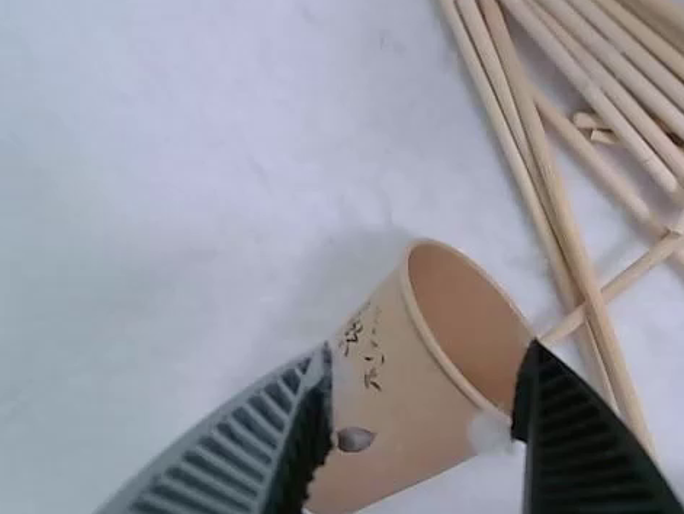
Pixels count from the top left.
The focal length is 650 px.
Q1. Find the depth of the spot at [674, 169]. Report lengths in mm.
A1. About 210 millimetres.

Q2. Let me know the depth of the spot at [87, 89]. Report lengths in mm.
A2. About 260 millimetres.

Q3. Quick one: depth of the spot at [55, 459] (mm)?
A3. About 311 millimetres.

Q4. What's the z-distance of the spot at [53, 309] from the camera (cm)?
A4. About 29.0 centimetres.

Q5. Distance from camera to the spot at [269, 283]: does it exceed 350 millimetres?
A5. No.

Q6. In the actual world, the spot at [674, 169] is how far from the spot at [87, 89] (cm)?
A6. About 21.6 centimetres.

